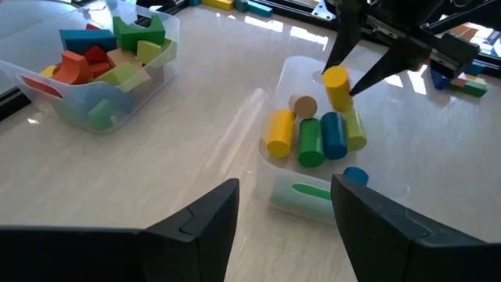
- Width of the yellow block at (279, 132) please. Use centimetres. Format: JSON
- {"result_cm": 3.8}
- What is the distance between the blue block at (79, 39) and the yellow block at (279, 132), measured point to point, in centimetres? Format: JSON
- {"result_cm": 28.6}
